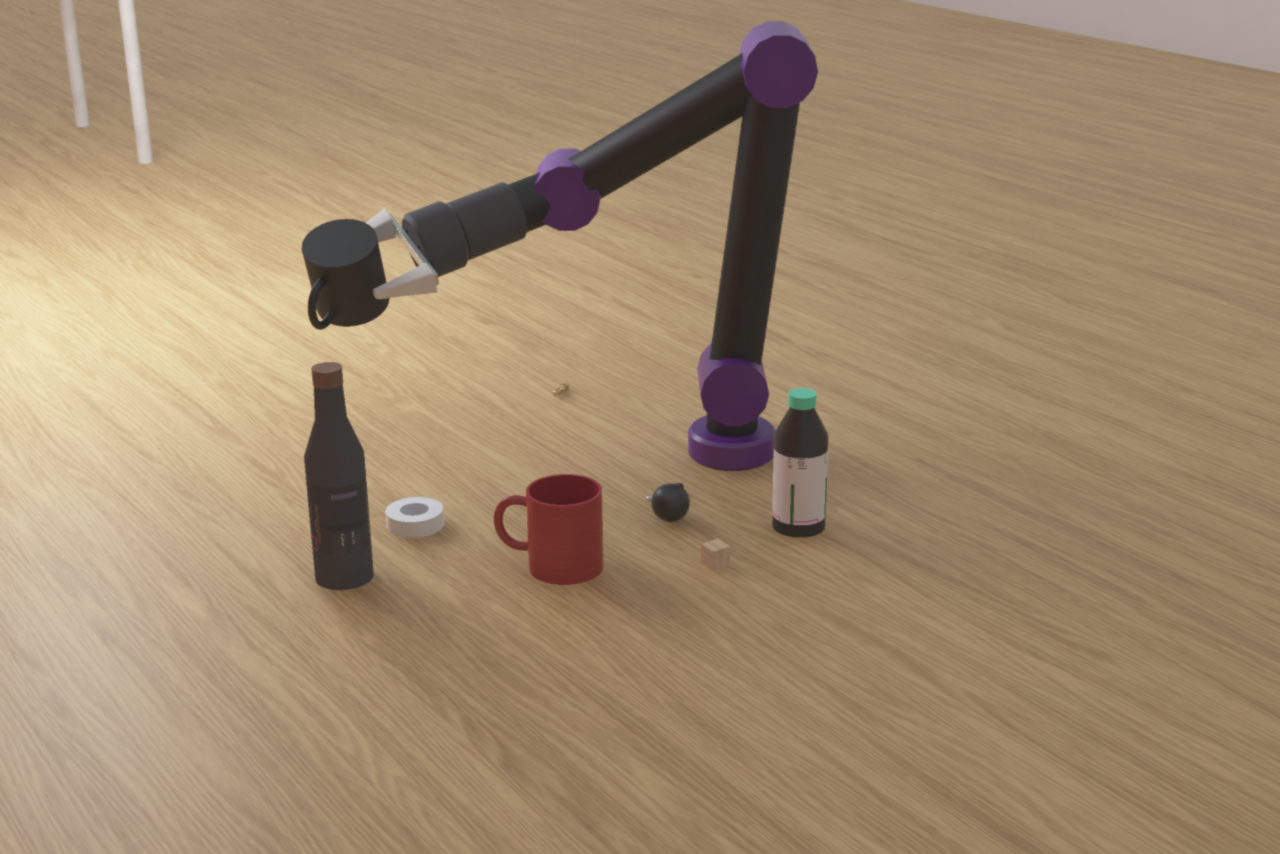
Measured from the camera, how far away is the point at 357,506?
5.705 ft

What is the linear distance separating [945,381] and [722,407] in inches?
16.39

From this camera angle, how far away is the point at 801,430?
1822 millimetres

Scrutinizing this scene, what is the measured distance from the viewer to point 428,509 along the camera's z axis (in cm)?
190.1

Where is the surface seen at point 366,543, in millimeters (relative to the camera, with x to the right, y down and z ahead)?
(-278, 118, 1764)

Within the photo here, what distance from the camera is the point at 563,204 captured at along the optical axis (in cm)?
201.8

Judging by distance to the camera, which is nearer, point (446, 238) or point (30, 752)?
point (30, 752)

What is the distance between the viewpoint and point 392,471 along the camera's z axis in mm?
2032

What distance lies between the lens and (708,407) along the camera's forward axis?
6.552 feet

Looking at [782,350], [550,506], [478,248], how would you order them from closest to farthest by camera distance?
[550,506], [478,248], [782,350]

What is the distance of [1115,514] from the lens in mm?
1909

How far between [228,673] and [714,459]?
2.123 feet

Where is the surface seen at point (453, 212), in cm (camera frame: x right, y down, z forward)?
(-21.2, -24.4, 197.9)

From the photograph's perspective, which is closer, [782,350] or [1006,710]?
[1006,710]

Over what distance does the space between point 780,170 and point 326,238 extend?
1.678 feet

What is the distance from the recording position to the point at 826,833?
1383 mm

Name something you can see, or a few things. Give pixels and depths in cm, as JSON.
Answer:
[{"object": "mug", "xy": [559, 528], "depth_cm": 174.6}, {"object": "cube", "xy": [715, 554], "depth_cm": 179.1}]

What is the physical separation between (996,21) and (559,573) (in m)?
3.359
